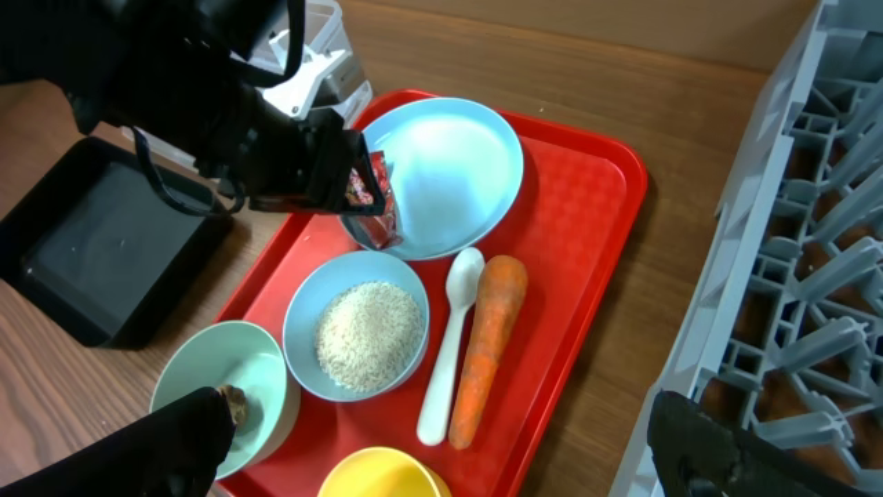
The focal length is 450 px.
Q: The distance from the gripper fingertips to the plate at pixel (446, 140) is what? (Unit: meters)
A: Something like 0.389 meters.
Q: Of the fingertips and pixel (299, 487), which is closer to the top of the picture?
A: The fingertips are closer to the top edge than pixel (299, 487).
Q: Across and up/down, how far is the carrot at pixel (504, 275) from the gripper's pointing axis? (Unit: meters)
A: Aligning the claw with the carrot at pixel (504, 275) in the gripper's frame takes 0.049 meters right and 0.089 meters down.
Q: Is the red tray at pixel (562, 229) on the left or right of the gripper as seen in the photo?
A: Right, judging by the image.
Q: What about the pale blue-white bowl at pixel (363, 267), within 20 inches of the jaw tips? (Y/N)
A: Y
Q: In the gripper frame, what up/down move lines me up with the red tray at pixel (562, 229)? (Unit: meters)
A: The up/down move of the end effector in its own frame that lines it up with the red tray at pixel (562, 229) is 0.075 meters down.
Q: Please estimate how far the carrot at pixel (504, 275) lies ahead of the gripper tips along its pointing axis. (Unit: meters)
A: 0.229 meters forward.
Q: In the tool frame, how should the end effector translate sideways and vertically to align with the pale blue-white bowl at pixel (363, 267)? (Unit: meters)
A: The in-plane displacement from the gripper axis to the pale blue-white bowl at pixel (363, 267) amounts to 0.064 meters left and 0.101 meters down.
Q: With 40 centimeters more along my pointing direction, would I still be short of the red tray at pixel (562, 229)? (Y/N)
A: N
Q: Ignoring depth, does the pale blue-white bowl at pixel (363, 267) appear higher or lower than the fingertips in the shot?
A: The pale blue-white bowl at pixel (363, 267) is higher in the shot.
